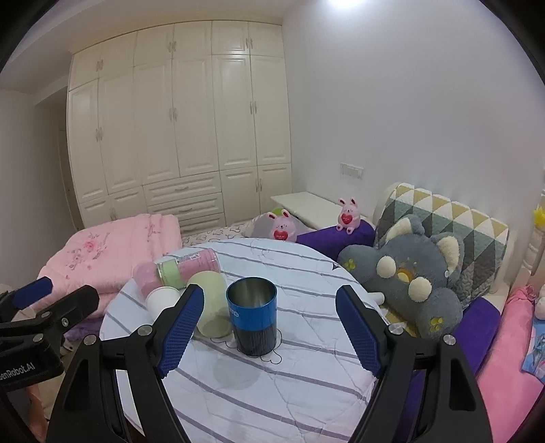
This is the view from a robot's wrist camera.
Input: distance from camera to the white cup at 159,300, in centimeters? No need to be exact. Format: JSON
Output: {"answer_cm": 31}
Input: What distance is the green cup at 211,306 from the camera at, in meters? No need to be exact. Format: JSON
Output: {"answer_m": 0.30}
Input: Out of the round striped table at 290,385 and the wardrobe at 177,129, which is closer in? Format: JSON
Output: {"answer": "round striped table"}
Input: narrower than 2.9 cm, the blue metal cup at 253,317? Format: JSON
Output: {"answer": false}
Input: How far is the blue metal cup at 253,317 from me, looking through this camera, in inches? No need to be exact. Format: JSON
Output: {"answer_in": 10}
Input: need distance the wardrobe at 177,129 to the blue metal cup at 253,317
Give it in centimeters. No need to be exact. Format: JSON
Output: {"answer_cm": 198}
